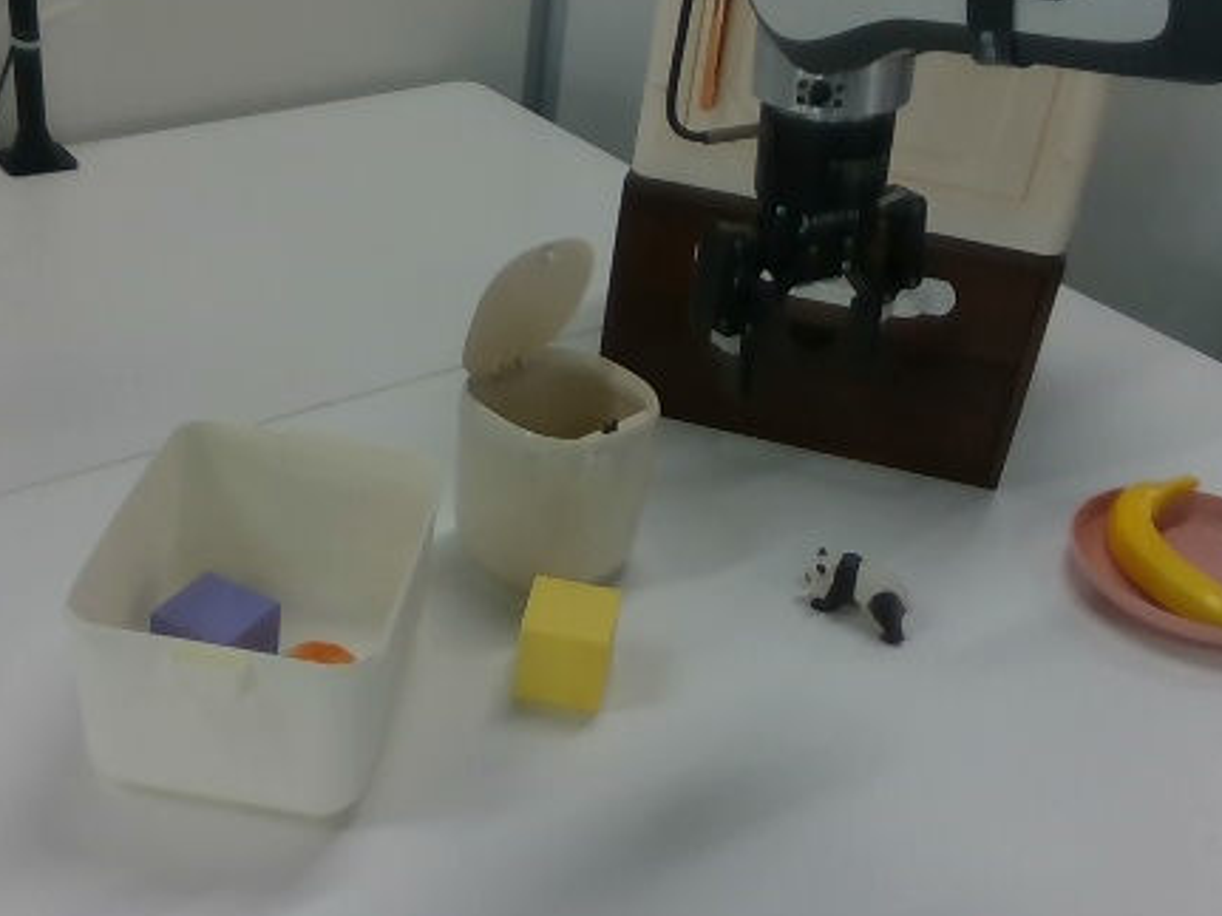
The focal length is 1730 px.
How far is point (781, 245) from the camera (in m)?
0.97
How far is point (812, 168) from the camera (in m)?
0.94
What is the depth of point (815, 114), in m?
0.93
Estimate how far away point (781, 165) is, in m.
0.95
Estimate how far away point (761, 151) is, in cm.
96.5
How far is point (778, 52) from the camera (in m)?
0.92
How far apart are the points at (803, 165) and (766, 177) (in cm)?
2.7
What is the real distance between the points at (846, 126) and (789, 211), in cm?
5.5
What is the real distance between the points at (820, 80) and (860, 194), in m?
0.07
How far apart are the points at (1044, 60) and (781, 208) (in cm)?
26.4
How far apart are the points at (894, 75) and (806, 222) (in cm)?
9.8
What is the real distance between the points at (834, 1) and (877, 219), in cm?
24.9
